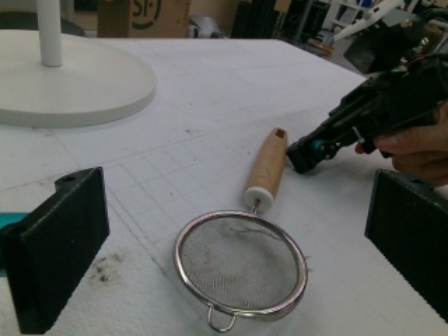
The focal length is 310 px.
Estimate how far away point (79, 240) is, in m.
0.08
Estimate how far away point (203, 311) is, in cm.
14.8
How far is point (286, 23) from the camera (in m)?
3.34
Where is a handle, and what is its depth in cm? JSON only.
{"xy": [262, 189], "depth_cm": 20.7}
